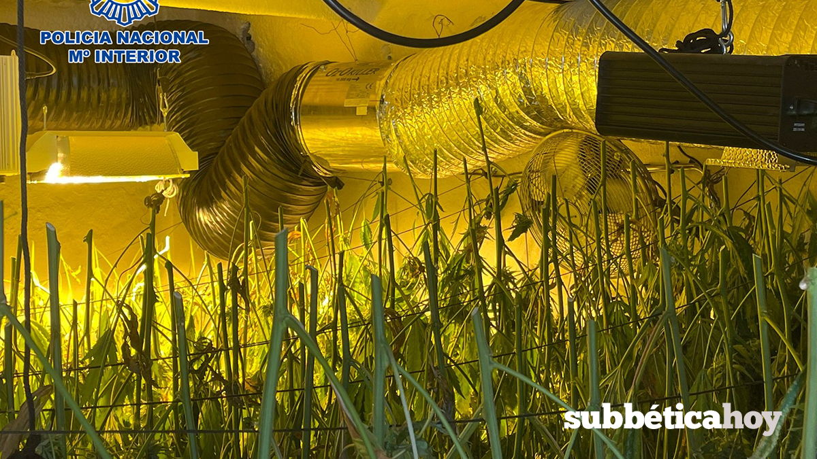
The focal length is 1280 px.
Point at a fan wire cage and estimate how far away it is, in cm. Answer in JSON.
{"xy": [588, 195], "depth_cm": 359.2}
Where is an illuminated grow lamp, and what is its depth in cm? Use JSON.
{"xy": [107, 157], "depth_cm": 357.9}
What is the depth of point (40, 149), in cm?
350.3
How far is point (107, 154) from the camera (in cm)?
358.2
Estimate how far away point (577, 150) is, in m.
3.613
